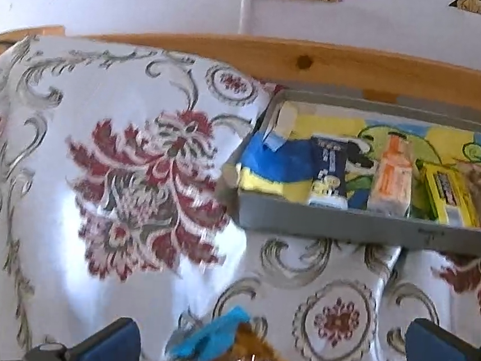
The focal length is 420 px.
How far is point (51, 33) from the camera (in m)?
0.525
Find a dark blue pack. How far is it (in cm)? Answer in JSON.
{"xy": [329, 173], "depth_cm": 41.4}
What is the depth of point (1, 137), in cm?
31.1
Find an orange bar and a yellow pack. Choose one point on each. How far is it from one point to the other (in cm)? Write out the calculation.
Orange bar: at (393, 179), depth ≈ 38.3 cm
Yellow pack: at (450, 193), depth ≈ 37.9 cm
Offset in the image plane ≈ 5.9 cm
Depth offset = 38.3 - 37.9 = 0.4 cm
Total distance = sqrt(offset in the image plane^2 + depth offset^2) = sqrt(5.9^2 + 0.4^2) = 5.9 cm
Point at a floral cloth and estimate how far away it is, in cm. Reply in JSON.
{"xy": [136, 179], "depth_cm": 34.6}
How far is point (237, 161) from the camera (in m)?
0.388
